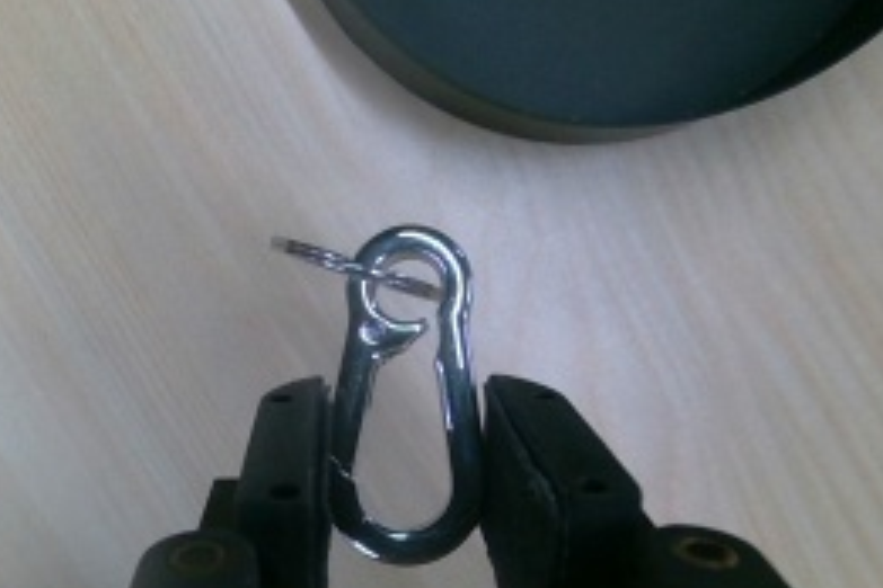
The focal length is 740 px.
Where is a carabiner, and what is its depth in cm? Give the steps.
Location: (380, 336)
Opposite edges: (336, 395), (475, 395)
Apparent span = 475 − 336 = 139 px
Real span ≈ 1.9 cm
Depth = focal length × real span ÷ apparent span = 740 × 1.9 ÷ 139 = 10.1 cm
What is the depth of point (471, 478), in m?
0.100
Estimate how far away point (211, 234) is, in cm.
18.4
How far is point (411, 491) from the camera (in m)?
0.196
